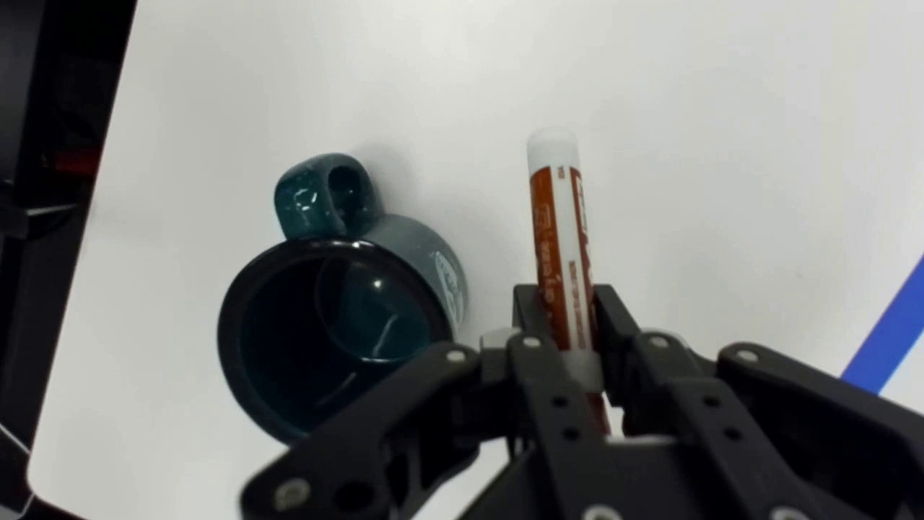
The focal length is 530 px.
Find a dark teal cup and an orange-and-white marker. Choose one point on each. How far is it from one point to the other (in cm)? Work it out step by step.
Dark teal cup: pixel (351, 295), depth ≈ 30.0 cm
Orange-and-white marker: pixel (559, 219), depth ≈ 16.9 cm
Gap in the image plane ≈ 10.0 cm
Depth gap = 30.0 - 16.9 = 13.1 cm
Total distance = √(gap in the image plane² + depth gap²) = √(10.0² + 13.1²) = 16.5 cm
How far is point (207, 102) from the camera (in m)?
0.298
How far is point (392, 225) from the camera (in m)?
0.265
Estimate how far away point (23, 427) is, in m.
1.250
